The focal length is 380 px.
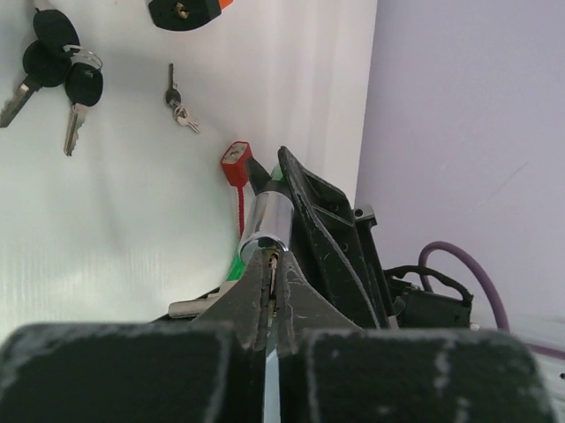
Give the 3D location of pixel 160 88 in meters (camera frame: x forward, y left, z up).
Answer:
(0.277, 0.090, 0.090)

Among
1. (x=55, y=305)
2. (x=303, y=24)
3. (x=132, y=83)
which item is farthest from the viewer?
(x=303, y=24)

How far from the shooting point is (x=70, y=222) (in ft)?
0.754

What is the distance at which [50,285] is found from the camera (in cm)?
22.5

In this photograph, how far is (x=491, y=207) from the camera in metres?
0.744

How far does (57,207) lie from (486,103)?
745 mm

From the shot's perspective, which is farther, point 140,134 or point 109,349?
point 140,134

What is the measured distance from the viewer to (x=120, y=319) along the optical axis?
278 millimetres

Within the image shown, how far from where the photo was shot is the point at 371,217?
26.7cm

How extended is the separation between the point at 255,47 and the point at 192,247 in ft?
0.684

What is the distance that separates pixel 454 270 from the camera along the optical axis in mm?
790

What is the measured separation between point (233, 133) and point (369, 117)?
52.3 cm

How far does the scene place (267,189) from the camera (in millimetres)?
201

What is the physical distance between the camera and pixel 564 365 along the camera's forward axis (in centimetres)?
32.1

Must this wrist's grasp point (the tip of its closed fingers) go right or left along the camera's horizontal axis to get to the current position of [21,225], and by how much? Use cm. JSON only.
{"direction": "left", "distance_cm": 13.8}

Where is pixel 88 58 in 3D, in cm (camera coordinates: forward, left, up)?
(21.7, 11.2, 8.8)

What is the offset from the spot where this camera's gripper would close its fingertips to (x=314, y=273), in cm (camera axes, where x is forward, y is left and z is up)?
(7.7, -2.3, -1.9)

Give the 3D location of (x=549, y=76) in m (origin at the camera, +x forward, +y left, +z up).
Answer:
(0.666, -0.470, 0.238)

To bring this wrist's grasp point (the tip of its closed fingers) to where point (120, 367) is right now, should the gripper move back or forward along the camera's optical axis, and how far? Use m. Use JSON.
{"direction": "back", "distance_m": 0.117}

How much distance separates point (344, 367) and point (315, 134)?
0.542m

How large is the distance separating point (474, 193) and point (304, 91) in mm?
451

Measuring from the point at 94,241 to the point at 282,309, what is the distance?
0.662 ft

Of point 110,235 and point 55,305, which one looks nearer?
point 55,305

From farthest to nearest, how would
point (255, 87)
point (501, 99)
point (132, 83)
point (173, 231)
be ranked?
1. point (501, 99)
2. point (255, 87)
3. point (173, 231)
4. point (132, 83)

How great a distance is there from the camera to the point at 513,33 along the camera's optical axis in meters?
0.679

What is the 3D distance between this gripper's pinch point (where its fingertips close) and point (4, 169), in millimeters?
150
